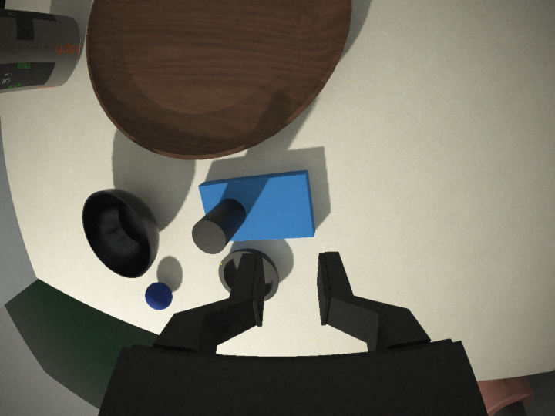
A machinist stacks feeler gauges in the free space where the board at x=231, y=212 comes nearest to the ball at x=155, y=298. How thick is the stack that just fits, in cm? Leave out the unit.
8.2
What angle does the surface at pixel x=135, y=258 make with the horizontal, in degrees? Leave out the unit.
58
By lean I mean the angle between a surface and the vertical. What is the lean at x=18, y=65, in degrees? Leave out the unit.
0
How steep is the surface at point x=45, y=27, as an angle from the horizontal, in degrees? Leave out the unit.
90
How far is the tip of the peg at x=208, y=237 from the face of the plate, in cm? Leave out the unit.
4.0
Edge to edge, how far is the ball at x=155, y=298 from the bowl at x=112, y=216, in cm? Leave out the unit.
2.6
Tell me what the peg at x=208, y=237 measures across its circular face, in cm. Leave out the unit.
2.3
